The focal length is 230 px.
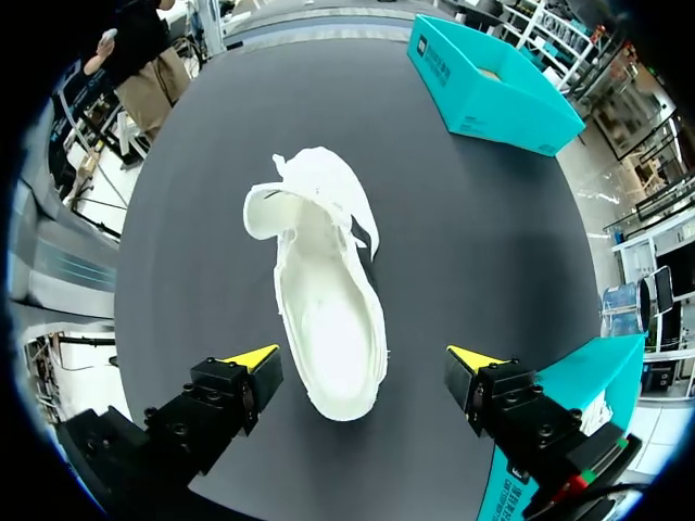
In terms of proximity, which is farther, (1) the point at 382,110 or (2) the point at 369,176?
(1) the point at 382,110

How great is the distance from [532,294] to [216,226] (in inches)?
18.84

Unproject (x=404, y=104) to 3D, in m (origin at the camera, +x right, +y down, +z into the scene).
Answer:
(0.075, -0.305, 0.346)

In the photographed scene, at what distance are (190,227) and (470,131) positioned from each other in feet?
1.612

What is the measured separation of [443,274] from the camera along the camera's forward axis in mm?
278

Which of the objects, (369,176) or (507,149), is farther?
(507,149)

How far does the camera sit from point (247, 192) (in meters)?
0.285

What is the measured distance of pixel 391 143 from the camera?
319mm

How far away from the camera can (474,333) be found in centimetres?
26.4

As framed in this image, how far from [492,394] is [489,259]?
26.8cm

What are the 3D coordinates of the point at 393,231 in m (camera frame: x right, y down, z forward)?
(0.037, -0.045, 0.286)

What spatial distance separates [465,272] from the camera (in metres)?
0.281

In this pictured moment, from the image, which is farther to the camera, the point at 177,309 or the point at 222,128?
the point at 222,128

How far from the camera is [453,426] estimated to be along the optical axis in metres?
0.234

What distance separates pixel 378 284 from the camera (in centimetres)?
27.0

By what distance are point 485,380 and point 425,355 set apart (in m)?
0.200

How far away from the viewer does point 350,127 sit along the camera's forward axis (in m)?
0.322
